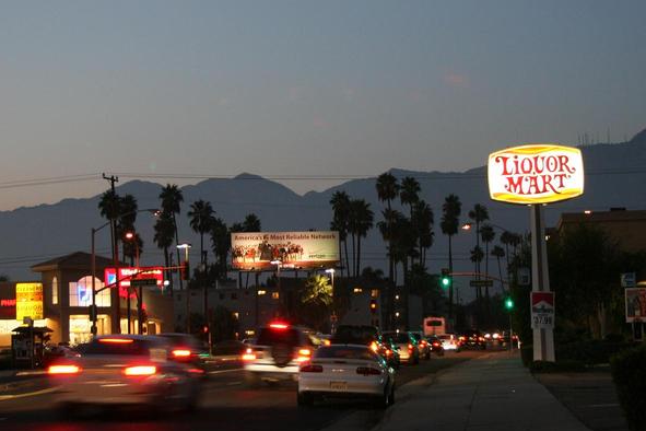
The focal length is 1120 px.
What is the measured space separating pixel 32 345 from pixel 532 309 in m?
30.5

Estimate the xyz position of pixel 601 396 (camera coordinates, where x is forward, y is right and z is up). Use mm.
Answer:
(24195, 6007, -3899)

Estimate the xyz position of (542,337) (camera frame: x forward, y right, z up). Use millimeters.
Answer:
(40370, 7905, -4386)

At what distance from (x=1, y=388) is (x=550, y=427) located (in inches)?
897

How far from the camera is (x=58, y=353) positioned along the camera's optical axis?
54.3 meters

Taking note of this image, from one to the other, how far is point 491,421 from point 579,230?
1607 inches

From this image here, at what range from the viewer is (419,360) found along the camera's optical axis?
54544 mm

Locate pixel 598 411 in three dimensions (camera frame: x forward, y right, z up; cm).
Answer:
(1986, 487, -347)

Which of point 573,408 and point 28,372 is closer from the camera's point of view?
point 573,408

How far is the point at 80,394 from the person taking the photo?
2015 cm

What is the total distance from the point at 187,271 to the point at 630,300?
31.1 meters

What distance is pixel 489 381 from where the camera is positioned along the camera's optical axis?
32.8 metres

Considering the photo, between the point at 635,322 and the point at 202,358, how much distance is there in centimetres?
1883

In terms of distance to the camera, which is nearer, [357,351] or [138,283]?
[357,351]

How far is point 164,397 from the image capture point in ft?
68.4

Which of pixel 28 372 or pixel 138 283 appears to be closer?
pixel 28 372

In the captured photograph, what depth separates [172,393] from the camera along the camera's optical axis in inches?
830

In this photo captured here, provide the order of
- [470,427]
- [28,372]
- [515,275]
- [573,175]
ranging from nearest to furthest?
1. [470,427]
2. [573,175]
3. [28,372]
4. [515,275]

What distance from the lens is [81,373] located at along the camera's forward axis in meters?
20.2

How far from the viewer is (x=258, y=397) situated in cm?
2759

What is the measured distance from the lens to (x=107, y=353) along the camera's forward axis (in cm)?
2095

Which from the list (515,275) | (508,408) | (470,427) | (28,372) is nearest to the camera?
(470,427)

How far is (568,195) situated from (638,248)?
36360mm
